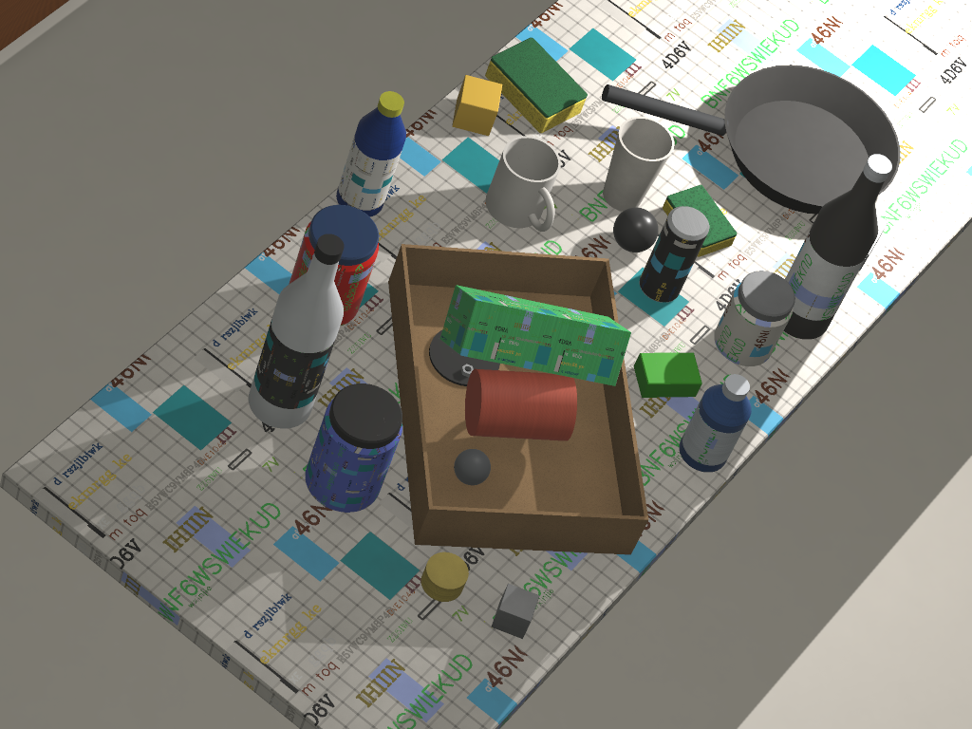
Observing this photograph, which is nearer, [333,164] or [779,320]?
[779,320]

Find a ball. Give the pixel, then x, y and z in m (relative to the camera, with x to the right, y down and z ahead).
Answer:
(635, 230), at (0.186, -0.167, 3.891)

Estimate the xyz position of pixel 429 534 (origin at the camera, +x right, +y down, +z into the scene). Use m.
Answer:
(-0.065, 0.195, 3.579)

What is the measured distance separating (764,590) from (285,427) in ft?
3.73

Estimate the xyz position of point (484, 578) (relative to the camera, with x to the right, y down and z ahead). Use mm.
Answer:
(-2, 245, 3589)

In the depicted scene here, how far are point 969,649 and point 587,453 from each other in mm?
1076

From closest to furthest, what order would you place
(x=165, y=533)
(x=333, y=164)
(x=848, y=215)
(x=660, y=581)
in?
(x=165, y=533) < (x=848, y=215) < (x=660, y=581) < (x=333, y=164)

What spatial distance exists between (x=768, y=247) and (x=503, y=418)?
54.8 centimetres

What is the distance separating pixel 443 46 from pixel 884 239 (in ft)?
3.93

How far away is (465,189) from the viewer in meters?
3.93

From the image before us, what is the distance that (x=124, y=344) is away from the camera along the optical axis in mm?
4537

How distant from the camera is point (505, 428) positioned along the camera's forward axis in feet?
11.91

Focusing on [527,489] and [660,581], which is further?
[660,581]

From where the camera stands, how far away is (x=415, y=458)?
3616 mm

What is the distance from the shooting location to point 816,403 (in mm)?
4780

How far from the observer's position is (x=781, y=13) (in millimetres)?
4252

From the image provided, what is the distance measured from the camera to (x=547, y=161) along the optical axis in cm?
390.0

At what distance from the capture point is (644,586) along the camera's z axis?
14.773 ft
